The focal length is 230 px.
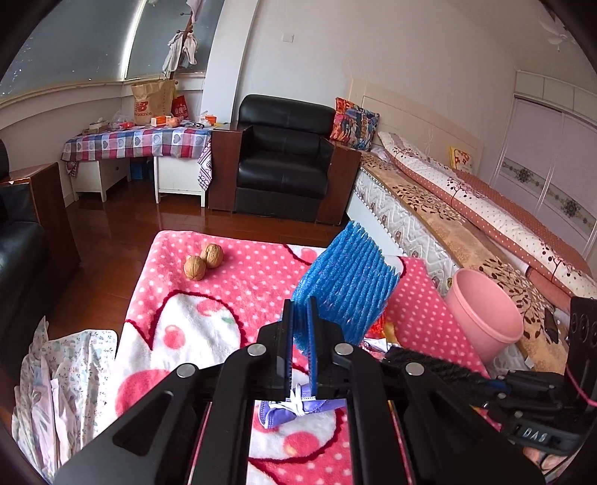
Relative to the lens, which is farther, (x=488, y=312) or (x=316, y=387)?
(x=488, y=312)

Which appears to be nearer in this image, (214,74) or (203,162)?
(203,162)

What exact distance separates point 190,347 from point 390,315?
0.938 ft

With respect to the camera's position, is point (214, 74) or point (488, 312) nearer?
point (488, 312)

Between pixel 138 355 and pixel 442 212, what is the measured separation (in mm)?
1033

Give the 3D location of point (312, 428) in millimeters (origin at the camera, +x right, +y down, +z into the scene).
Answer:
(12, 180, 173)

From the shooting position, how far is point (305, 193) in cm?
139.3

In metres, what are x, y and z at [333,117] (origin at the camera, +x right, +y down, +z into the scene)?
(0.264, -1.012, 1.598)

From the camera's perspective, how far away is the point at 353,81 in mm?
1523

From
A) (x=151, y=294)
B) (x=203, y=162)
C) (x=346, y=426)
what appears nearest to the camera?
(x=346, y=426)

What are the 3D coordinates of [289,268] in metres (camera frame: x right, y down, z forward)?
(-0.016, 0.036, 0.369)

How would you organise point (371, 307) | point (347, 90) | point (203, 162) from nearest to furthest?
point (371, 307), point (203, 162), point (347, 90)

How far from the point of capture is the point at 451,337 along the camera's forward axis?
296 millimetres

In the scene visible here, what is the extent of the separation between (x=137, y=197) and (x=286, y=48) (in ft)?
5.579

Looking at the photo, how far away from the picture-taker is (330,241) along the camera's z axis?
1.414 m

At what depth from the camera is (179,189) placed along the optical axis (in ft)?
4.484

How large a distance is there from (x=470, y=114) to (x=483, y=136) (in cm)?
34.1

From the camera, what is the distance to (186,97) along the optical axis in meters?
1.529

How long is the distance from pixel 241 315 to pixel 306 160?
4.705ft

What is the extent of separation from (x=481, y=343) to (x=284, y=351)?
423 mm

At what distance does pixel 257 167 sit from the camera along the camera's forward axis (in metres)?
1.297

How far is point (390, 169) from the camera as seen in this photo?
1.312 meters

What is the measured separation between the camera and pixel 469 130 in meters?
1.788
